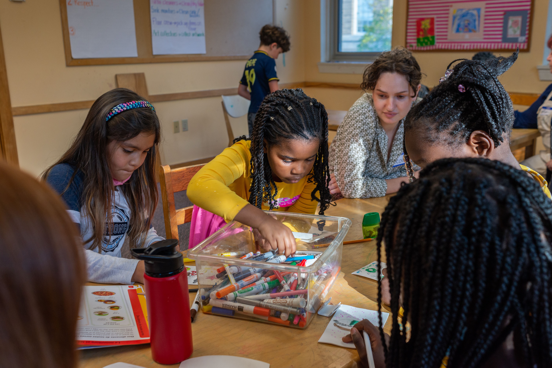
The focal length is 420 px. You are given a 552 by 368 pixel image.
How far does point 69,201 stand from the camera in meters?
1.18

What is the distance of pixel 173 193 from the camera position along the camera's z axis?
1488mm

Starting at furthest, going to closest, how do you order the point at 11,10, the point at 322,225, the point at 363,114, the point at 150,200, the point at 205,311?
the point at 11,10
the point at 363,114
the point at 150,200
the point at 322,225
the point at 205,311

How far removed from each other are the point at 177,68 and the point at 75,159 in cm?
317

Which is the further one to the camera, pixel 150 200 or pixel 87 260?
pixel 150 200

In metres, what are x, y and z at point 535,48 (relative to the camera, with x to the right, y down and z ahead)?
(2.29, -1.20, 3.74)

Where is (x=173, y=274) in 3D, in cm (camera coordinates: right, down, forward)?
(-17, 15, 69)

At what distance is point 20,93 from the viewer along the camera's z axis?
3271 mm

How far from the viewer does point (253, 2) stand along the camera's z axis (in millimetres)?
4715

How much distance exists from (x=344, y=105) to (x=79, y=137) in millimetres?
4270

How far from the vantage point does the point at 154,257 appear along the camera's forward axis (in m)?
0.66

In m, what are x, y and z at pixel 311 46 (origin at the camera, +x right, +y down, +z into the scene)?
(0.45, -1.75, 5.38)

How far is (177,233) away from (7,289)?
115 centimetres

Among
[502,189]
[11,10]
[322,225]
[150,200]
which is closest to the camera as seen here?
[502,189]

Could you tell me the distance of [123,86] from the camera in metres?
3.79

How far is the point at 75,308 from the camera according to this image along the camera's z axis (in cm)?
41

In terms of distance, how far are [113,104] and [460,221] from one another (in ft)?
3.46

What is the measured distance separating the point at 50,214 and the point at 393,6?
4840 millimetres

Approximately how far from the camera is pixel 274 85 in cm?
389

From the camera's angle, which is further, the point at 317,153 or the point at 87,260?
the point at 317,153

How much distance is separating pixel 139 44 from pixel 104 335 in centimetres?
359

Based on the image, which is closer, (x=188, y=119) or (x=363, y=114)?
(x=363, y=114)

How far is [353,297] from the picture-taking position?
94cm
